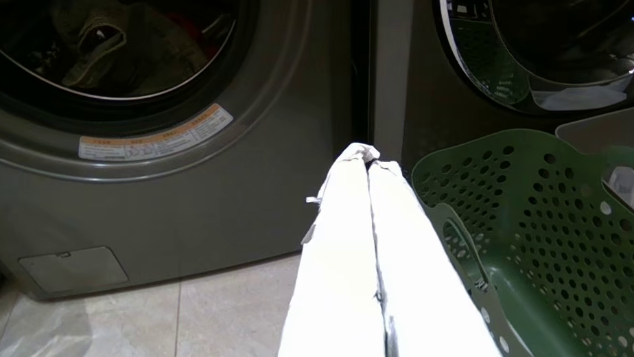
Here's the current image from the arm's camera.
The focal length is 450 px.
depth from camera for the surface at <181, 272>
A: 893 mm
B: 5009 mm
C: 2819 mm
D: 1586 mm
A: 893 mm
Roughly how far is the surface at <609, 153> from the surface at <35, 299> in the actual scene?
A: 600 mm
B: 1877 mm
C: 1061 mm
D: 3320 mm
C: 1061 mm
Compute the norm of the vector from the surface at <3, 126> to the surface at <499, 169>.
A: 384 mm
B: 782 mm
B: 782 mm
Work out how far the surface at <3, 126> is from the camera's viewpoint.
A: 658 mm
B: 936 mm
A: 658 mm
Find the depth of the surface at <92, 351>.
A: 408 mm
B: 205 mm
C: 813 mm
C: 813 mm
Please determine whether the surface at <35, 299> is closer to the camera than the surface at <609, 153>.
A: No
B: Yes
A: No
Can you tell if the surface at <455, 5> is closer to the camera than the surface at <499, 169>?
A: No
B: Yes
B: Yes
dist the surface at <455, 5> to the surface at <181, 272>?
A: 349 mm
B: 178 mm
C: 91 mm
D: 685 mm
D: 685 mm
